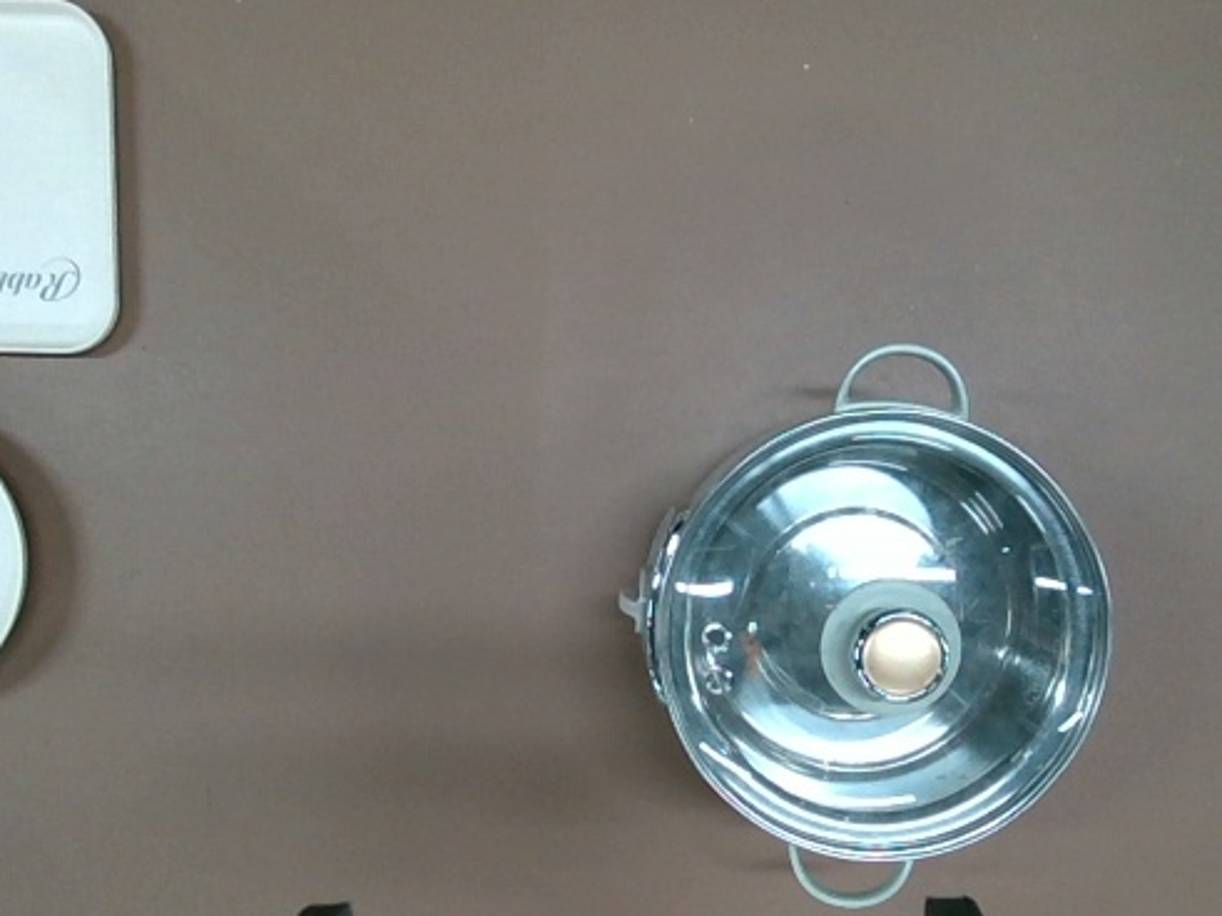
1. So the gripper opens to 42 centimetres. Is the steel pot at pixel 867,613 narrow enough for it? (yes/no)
yes
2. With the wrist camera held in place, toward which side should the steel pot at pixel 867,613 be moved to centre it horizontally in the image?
left
